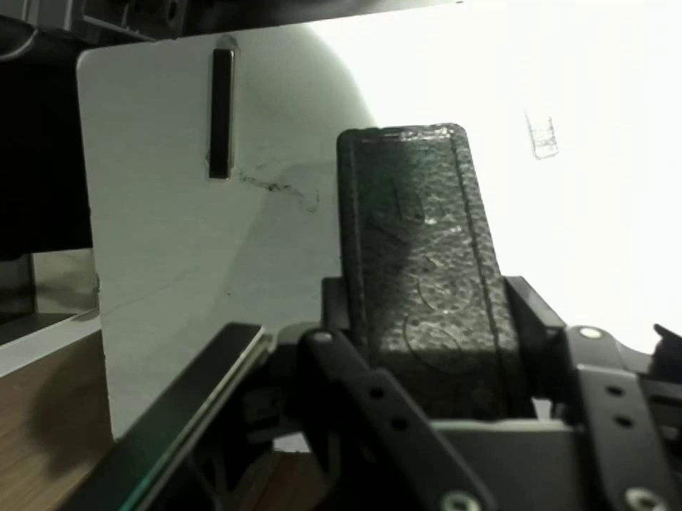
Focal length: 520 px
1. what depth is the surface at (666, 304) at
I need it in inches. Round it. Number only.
8
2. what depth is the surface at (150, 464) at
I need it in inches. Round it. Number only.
3
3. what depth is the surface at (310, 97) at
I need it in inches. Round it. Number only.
9
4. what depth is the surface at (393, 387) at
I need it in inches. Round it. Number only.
4
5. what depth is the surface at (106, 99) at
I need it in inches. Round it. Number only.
10
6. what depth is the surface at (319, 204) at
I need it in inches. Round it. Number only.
9
